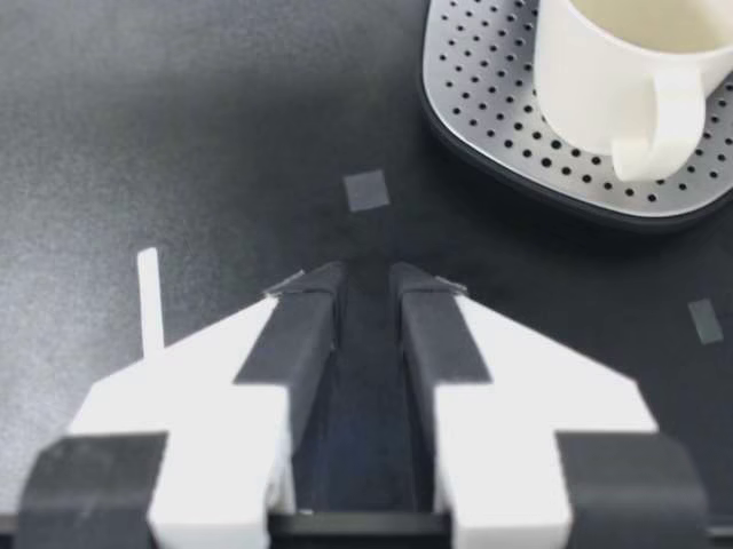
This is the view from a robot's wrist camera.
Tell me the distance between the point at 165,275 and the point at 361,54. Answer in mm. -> About 150 millimeters.
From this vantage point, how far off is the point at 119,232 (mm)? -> About 352 millimeters.
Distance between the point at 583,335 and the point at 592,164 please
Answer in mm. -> About 75 millimeters.
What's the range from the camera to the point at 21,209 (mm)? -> About 359 millimeters.
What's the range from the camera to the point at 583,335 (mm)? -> About 323 millimeters.
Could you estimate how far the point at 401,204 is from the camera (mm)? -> About 347 millimeters.
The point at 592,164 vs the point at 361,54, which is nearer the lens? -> The point at 592,164.
